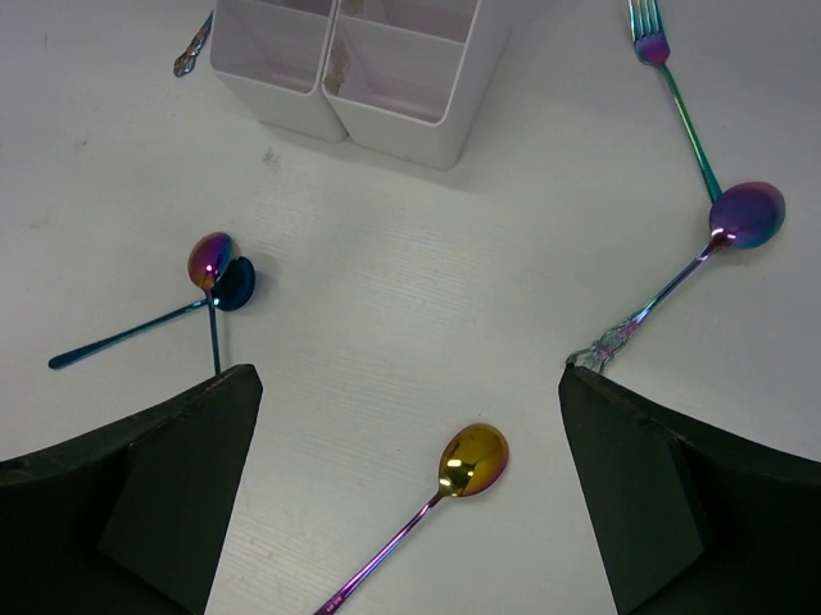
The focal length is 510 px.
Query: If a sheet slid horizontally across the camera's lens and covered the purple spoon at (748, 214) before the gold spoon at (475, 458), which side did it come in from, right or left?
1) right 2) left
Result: 1) right
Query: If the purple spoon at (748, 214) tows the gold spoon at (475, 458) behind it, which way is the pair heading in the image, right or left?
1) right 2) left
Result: 1) right
